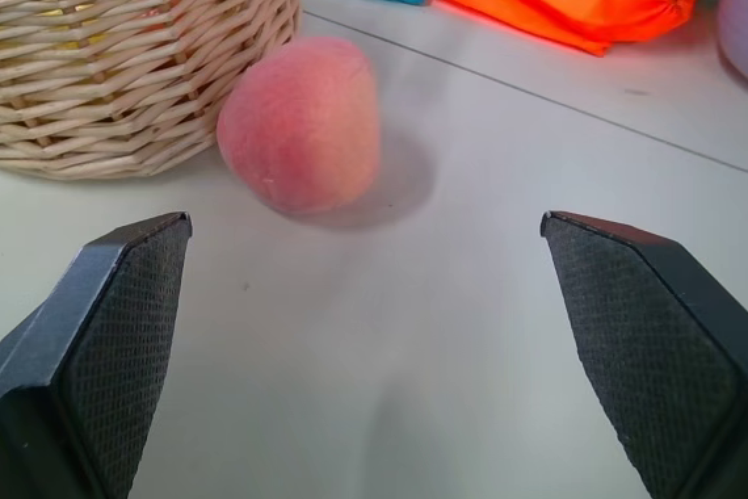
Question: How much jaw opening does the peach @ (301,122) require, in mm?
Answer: 64mm, roughly.

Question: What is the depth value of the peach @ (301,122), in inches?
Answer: The camera is 7.5in from the peach @ (301,122).

